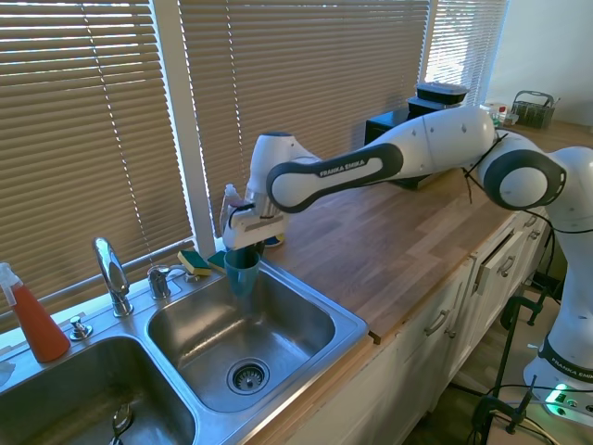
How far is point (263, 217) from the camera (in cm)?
84.9
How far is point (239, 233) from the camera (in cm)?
80.9
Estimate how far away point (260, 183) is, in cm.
80.8
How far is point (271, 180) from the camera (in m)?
0.718
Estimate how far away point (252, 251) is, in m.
0.891
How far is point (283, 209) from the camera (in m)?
0.721
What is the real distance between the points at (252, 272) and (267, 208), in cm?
19.1
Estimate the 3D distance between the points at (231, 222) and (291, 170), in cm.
19.0
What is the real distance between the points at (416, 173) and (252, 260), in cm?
43.2
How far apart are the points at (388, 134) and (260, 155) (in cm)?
26.5
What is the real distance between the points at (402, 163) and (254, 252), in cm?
41.0
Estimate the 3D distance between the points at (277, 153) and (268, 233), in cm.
21.1
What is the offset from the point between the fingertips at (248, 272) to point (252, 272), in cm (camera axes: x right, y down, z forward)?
1.0, -0.1, -0.9
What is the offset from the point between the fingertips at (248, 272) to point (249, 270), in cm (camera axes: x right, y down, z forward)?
0.5, -0.7, -1.8
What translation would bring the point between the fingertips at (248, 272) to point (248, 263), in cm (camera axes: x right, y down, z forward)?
0.3, -2.4, -2.4
